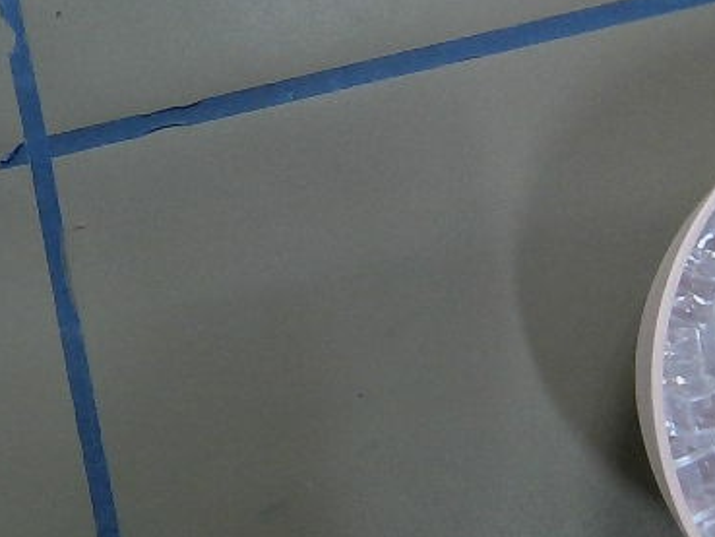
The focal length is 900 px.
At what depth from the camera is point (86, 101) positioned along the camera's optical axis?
1.247 feet

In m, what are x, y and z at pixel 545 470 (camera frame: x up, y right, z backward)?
(-0.082, 0.076, -0.378)

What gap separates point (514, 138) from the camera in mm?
385

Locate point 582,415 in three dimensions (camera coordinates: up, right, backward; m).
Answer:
(-0.060, 0.091, -0.379)

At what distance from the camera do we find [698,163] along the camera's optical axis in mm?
386

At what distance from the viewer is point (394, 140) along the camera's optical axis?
0.38m

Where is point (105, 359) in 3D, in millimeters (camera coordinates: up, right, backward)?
(-39, -107, -375)

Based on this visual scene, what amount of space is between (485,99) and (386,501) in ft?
0.57

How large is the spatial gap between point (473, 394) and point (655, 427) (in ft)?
0.34

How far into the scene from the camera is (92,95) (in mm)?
380

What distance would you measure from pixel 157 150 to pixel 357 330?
0.12m

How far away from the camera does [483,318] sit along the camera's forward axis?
1.249 feet

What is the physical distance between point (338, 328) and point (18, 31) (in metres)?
0.19

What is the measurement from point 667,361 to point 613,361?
50mm

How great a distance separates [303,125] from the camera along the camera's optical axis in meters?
0.38

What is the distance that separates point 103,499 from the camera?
37.2 cm

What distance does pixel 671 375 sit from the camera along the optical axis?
1.085 ft

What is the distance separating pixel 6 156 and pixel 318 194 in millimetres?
138
